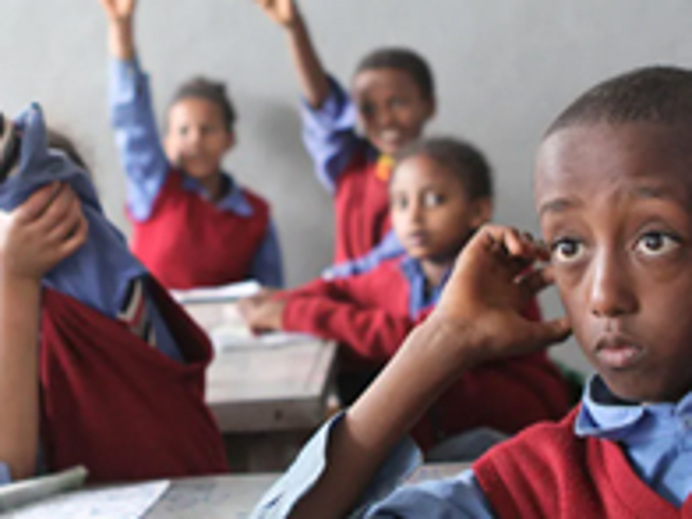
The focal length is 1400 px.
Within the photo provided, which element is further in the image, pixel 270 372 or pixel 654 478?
pixel 270 372

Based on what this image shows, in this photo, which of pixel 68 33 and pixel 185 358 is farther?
pixel 68 33

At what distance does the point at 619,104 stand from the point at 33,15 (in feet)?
11.8

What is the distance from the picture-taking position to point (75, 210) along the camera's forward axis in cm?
165

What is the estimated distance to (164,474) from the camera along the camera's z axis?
5.86 feet

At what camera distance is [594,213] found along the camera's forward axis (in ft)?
3.50

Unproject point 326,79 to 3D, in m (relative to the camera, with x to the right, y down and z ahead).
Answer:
(-0.06, -0.55, 4.21)

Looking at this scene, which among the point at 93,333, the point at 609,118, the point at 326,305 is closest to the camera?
the point at 609,118

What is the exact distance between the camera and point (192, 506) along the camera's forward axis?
147 centimetres

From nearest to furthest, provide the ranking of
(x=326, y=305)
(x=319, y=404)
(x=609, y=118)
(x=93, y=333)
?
1. (x=609, y=118)
2. (x=93, y=333)
3. (x=319, y=404)
4. (x=326, y=305)

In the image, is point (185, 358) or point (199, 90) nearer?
point (185, 358)

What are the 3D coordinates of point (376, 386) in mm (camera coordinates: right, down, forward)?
(24, 104, 1160)

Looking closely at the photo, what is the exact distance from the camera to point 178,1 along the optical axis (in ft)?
14.3

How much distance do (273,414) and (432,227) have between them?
63 cm

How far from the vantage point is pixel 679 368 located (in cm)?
108

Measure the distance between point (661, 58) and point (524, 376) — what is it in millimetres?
2072

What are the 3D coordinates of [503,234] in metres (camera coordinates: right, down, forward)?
(0.13, -0.02, 1.19)

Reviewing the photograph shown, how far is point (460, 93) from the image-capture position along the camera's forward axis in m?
4.33

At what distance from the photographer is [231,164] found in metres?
4.44

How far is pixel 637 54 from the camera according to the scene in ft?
14.0

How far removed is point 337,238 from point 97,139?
82 centimetres

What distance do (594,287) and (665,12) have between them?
334 centimetres

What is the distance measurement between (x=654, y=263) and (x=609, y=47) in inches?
130
